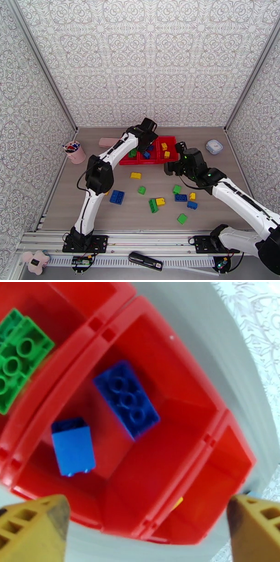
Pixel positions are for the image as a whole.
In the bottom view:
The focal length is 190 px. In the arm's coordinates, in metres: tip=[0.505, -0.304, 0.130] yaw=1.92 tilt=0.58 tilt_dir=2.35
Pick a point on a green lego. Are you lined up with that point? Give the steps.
Green lego: at (9, 364)
Where the gripper would land: (96, 453)
Offset right in the picture ≈ -0.064 m
Offset up in the picture ≈ 0.079 m
Picture right, in the arm's axes = (cos(yaw), sin(yaw)) = (cos(1.92), sin(1.92)) = (-0.342, 0.940)
Picture up, in the arm's axes = (-sin(yaw), cos(yaw)) = (-0.940, -0.342)
Move = offset right * picture right + offset up * picture up = -0.064 * (-0.342, 0.940) + 0.079 * (-0.940, -0.342) = (-0.052, -0.087) m
Target = tip + move = (0.505, -0.304) + (-0.052, -0.087) = (0.453, -0.391) m
Distance to move = sqrt((-0.052)^2 + (-0.087)^2) = 0.101 m
Lined up (within 0.02 m)? 0.101 >= 0.02, so no
